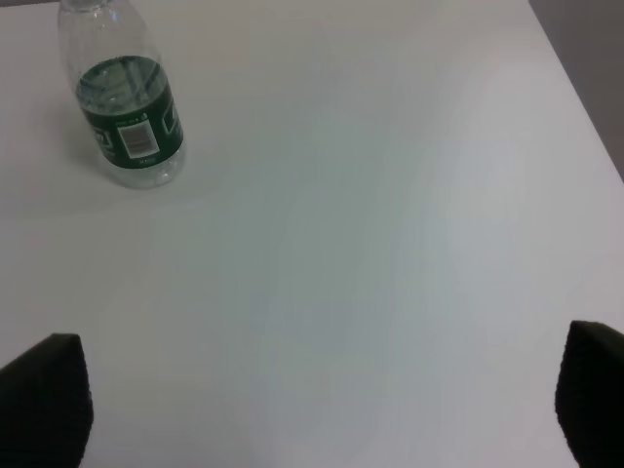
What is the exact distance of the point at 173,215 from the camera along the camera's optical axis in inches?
16.71

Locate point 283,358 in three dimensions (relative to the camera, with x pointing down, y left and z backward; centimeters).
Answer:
(7.3, 1.6, -35.8)

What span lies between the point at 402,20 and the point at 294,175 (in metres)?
0.215

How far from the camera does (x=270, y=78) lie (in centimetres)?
51.2

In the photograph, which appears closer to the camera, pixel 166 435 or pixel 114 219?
pixel 166 435

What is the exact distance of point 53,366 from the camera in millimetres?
102

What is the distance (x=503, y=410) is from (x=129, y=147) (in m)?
0.287

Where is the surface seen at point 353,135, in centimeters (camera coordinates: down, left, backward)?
(-8.2, -3.5, -47.0)

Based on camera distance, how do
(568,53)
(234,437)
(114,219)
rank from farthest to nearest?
1. (568,53)
2. (114,219)
3. (234,437)

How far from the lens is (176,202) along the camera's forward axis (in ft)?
1.416

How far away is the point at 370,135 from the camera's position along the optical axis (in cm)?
46.9

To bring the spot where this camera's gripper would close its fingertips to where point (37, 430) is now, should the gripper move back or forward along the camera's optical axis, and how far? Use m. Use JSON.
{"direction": "back", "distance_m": 0.022}

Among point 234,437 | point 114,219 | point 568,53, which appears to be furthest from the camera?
point 568,53

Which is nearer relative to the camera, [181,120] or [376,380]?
[376,380]

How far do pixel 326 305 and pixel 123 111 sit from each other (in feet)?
0.585

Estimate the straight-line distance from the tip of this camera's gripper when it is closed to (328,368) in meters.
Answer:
0.239

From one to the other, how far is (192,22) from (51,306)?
0.310 meters

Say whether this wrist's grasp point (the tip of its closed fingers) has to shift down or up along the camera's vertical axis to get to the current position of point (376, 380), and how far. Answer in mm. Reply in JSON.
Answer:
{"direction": "down", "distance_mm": 54}

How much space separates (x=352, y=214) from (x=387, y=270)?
5.2 cm

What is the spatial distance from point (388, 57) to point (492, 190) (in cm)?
16.9

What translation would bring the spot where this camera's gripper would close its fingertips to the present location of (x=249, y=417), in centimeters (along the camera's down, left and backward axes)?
(7.2, 3.9, -21.7)

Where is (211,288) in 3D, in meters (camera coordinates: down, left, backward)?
(0.033, 0.065, -0.388)

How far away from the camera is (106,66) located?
35.7cm

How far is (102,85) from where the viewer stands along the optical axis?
1.186 feet

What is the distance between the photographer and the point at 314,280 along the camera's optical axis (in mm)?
390

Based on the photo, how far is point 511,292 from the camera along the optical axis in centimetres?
38.2

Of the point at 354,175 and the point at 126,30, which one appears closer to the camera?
the point at 126,30
